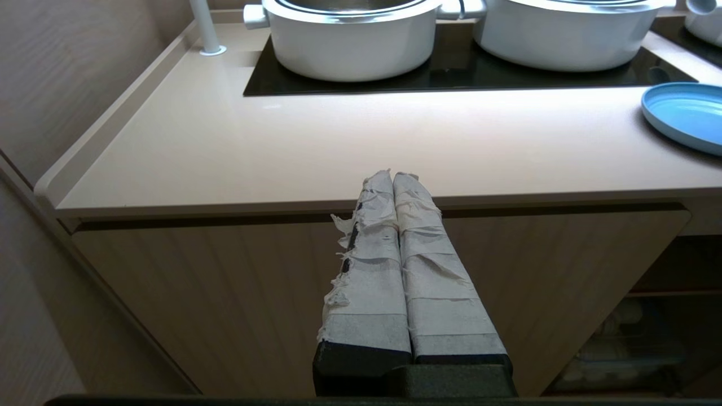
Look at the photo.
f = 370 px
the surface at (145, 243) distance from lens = 48.2 cm
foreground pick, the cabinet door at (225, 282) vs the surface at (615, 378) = the cabinet door at (225, 282)
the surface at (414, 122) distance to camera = 57.1 cm
